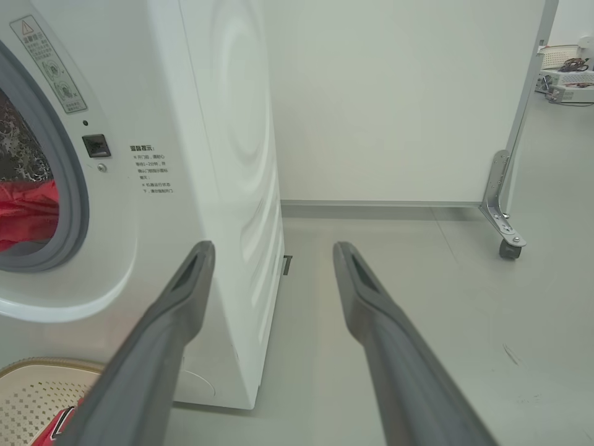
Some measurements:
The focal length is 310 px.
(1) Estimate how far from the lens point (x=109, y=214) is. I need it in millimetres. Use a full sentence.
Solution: In this image, the depth of point (x=109, y=214) is roughly 321 millimetres.
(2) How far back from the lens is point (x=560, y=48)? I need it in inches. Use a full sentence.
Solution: Relative to the camera, point (x=560, y=48) sits at a depth of 119.7 inches.
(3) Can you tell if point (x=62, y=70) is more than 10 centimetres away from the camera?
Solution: Yes.
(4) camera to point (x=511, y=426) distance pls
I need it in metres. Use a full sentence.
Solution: Relative to the camera, point (x=511, y=426) sits at a depth of 0.506 metres.
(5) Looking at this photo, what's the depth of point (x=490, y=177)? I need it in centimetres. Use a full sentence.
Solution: Point (x=490, y=177) appears at a camera distance of 94.6 centimetres.
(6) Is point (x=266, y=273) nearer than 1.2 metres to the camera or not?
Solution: Yes.
